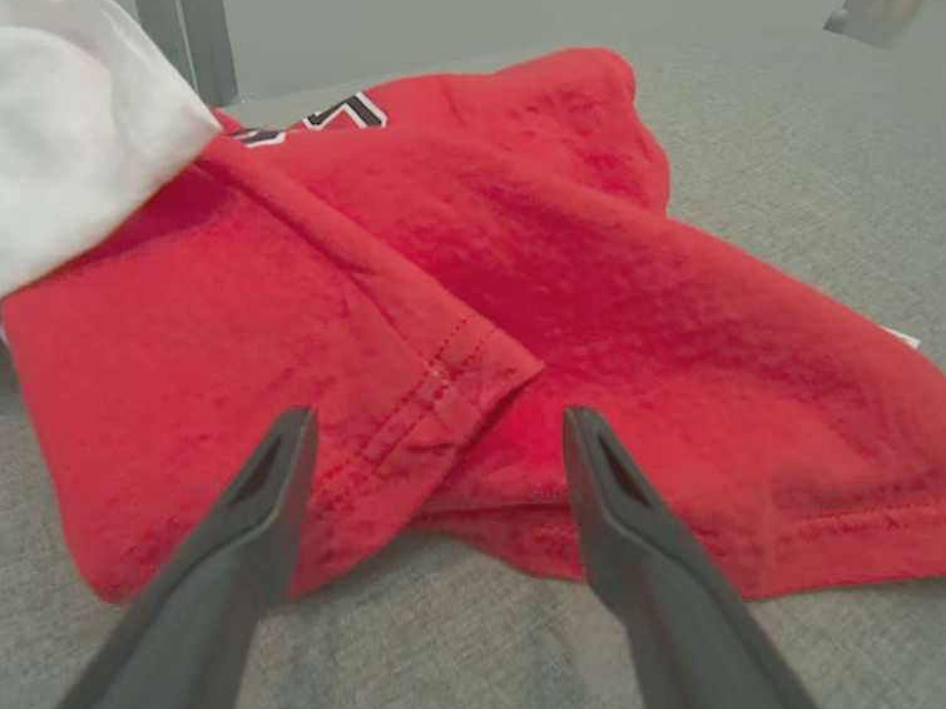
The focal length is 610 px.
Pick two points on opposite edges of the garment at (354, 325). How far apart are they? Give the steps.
Real size ≈ 20.5 cm
Endpoints: (4, 327), (872, 323)
Size in the image = √((872 - 4)² + (327 - 323)²) = 868 px
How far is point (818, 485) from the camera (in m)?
0.14
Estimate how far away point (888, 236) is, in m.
0.26
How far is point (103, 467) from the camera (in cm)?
11.8
